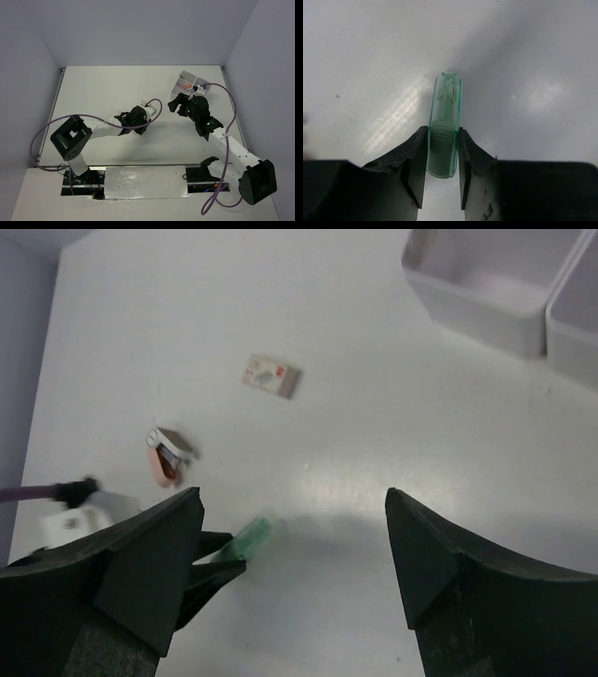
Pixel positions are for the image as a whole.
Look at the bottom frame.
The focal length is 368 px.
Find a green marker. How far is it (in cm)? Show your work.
Location: (249, 537)
Opposite edges: (235, 535), (253, 554)
Apparent size = √((253 - 235)² + (554 - 535)²) = 26 px
Actual size ≈ 2.5 cm
Depth = focal length × actual size / apparent size = 368 × 2.5 / 26 = 35.4 cm
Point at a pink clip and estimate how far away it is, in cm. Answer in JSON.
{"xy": [168, 456], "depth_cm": 41.0}
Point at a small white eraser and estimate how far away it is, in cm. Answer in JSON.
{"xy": [271, 376], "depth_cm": 35.1}
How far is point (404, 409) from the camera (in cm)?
29.2
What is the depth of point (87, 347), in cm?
59.1
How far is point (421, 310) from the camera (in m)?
0.297
